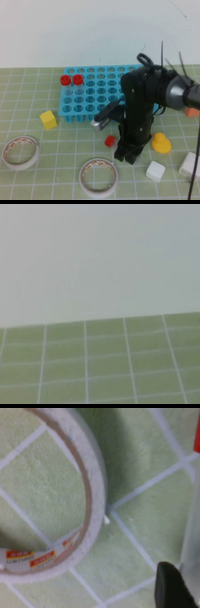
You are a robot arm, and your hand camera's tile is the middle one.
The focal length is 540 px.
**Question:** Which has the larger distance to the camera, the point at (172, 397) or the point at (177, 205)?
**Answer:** The point at (177, 205)

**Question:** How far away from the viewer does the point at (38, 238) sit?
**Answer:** 0.647 meters

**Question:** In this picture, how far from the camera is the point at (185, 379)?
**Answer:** 0.565 meters

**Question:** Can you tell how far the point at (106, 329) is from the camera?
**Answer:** 0.677 meters

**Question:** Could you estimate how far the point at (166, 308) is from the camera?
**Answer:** 0.691 meters

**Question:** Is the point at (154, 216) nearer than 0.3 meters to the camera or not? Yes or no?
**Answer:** No

